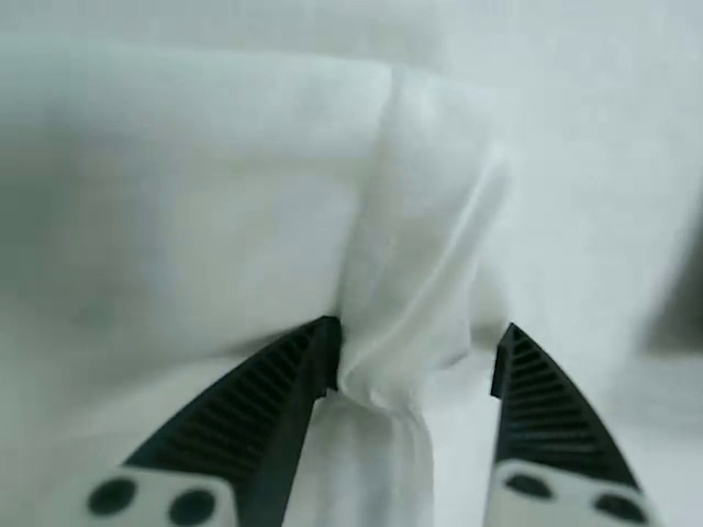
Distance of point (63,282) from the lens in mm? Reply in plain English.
The z-distance from the camera to point (63,282) is 116 millimeters.
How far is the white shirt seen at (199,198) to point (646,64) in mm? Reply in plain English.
The segment joining the white shirt seen at (199,198) and point (646,64) has a length of 92 millimeters.
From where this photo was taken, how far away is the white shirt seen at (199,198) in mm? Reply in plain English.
Looking through the camera, the white shirt seen at (199,198) is about 107 millimeters away.
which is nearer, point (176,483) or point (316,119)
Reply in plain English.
Out of point (176,483) and point (316,119), closest to the camera is point (176,483).
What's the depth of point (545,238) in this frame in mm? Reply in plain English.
Point (545,238) has a depth from the camera of 106 millimeters.
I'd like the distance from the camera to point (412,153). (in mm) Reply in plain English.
The distance from the camera to point (412,153) is 101 millimeters.
